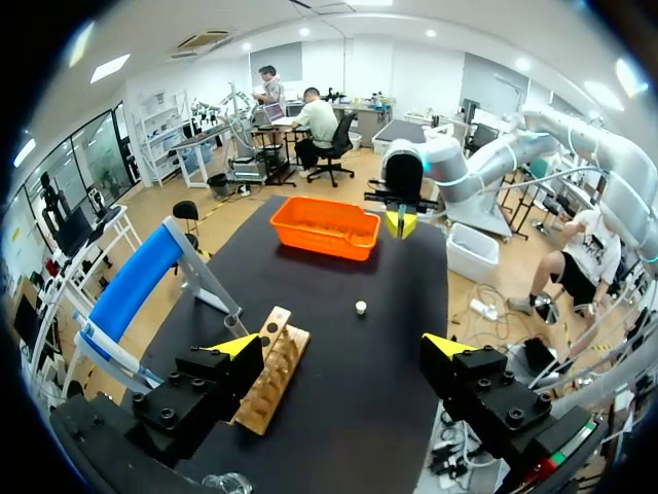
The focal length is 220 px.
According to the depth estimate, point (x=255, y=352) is 0.3 feet from the camera.
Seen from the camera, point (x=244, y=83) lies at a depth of 13.2 feet.
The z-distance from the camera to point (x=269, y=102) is 7.1 feet.
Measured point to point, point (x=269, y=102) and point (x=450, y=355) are 10.0 feet apart.
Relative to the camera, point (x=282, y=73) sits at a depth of 12.9 feet.
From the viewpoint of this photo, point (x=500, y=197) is 8.4 feet away.
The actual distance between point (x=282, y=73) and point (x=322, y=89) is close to 4.0 feet.
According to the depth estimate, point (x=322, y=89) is 13.4 feet from the camera.
